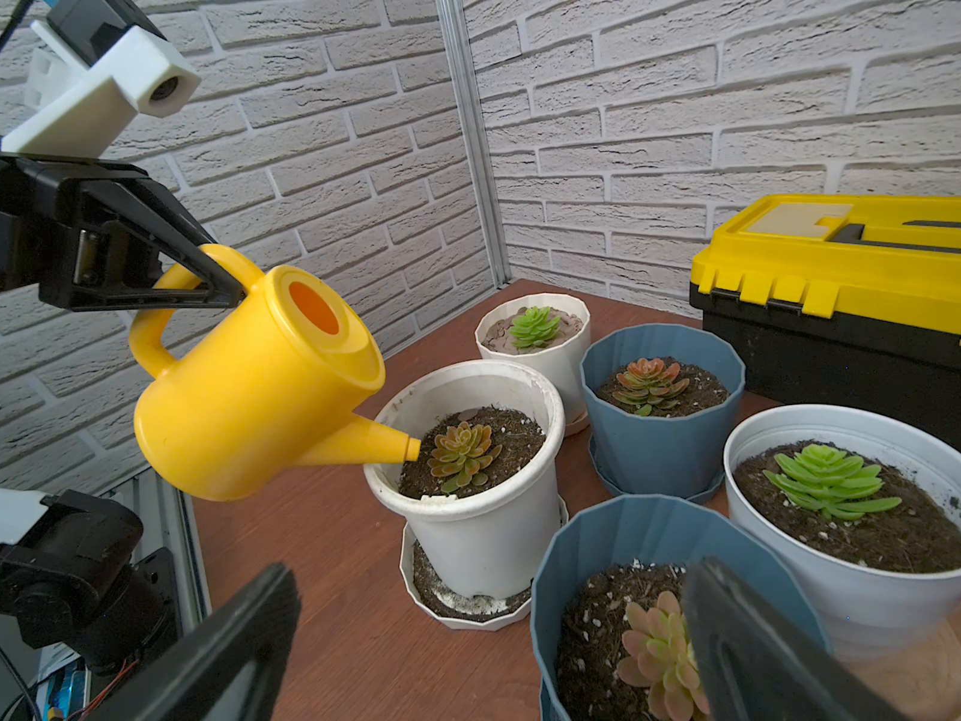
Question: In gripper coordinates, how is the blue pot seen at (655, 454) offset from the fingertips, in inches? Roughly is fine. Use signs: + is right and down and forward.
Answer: 5, 5, 8

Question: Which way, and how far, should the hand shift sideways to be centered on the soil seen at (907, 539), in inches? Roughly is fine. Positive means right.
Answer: 10

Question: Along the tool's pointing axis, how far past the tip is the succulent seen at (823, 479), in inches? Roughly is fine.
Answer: 5

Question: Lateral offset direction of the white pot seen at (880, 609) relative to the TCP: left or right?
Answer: right

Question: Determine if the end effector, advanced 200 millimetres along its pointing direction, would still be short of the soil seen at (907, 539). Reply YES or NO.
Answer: NO.

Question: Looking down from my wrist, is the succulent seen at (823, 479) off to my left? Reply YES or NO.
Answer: NO.

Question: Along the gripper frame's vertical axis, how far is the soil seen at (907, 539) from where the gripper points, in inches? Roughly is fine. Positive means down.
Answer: 4

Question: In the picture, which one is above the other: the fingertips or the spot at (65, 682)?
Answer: The fingertips.

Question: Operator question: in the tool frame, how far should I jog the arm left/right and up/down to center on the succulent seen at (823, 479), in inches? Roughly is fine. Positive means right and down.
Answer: 8, 4

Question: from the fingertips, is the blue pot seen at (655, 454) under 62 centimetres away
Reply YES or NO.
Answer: YES.

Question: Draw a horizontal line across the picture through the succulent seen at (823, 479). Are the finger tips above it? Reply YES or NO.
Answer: NO.

